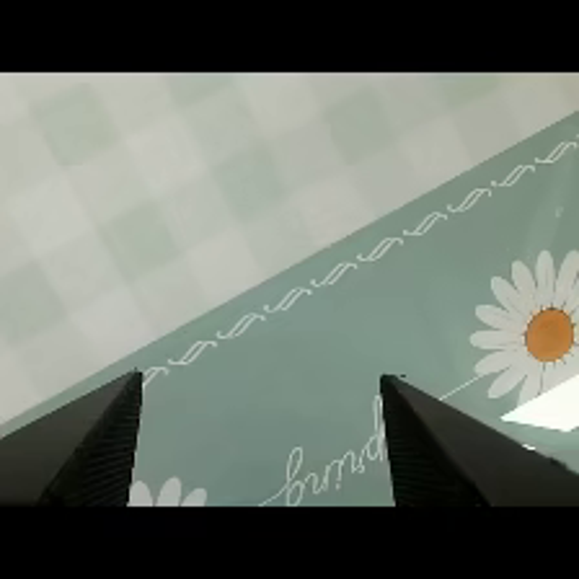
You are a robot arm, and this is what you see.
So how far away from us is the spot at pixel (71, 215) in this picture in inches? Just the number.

14.5

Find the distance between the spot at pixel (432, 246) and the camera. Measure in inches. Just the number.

16.3

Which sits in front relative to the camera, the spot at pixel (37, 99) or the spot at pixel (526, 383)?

spot at pixel (37, 99)

